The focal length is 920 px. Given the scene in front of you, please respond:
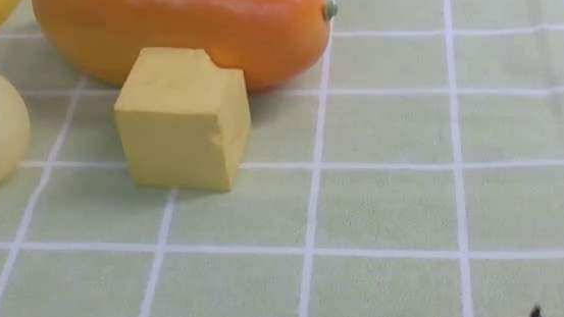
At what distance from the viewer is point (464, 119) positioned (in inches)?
13.13

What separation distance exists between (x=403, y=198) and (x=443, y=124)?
39 millimetres

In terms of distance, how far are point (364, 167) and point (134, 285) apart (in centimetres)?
8.9

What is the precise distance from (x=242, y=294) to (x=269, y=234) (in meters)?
0.03

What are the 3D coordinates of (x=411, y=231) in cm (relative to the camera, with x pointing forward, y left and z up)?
(29.6, -4.1, -2.4)

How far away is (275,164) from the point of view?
1.068 feet

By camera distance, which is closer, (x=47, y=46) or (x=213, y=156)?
(x=213, y=156)

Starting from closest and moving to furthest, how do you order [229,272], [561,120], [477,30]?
[229,272] < [561,120] < [477,30]

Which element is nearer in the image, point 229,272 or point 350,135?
point 229,272

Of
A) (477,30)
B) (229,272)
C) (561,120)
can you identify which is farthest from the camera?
(477,30)

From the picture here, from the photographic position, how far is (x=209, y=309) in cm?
28.1

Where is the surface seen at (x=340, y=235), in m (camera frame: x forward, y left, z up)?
(0.298, -0.019, -0.025)

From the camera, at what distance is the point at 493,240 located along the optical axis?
0.954 ft

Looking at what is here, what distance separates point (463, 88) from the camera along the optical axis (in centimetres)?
34.7

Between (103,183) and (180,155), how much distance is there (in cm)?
3.5

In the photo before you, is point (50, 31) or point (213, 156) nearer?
point (213, 156)

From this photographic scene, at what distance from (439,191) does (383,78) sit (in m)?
0.06

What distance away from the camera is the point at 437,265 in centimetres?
28.5

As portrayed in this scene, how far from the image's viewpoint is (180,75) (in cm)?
31.0

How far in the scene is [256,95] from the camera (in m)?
0.35

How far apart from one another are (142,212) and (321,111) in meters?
0.08

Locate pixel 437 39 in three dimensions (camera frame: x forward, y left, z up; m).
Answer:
(0.371, -0.062, 0.048)

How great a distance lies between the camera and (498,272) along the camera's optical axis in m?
0.28
